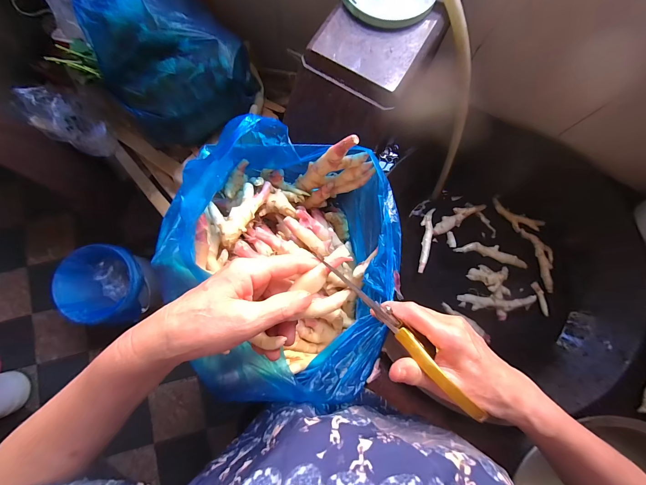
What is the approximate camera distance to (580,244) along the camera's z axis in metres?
0.623

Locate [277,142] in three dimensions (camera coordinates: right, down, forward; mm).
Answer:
(-69, -149, 423)

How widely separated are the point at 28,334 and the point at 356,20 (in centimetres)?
191.2

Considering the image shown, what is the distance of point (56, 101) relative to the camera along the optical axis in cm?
95.9

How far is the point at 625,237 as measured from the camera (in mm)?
589

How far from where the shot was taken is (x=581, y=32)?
63.1cm

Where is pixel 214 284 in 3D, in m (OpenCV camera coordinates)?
(-0.082, 0.032, 0.215)

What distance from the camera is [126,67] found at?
2.027 ft

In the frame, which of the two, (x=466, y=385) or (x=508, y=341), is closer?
(x=466, y=385)

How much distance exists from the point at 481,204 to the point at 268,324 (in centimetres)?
64.6

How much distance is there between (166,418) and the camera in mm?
1268

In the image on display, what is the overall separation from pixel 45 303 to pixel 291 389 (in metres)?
1.785

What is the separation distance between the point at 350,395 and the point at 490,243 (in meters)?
0.540

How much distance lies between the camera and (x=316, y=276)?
253 millimetres

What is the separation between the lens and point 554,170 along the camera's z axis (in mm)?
619

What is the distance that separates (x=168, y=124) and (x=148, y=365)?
2.226 ft

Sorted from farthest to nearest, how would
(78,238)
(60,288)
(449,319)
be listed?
(78,238), (60,288), (449,319)

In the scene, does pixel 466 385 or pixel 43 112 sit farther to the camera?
pixel 43 112

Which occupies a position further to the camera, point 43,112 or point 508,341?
point 43,112

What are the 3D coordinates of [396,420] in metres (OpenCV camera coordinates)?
(0.075, 0.182, 0.288)

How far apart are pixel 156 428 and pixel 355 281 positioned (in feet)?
4.536

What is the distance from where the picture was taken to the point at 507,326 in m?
0.638

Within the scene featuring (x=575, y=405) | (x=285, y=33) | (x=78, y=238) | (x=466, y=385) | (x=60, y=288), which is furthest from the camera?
(x=78, y=238)
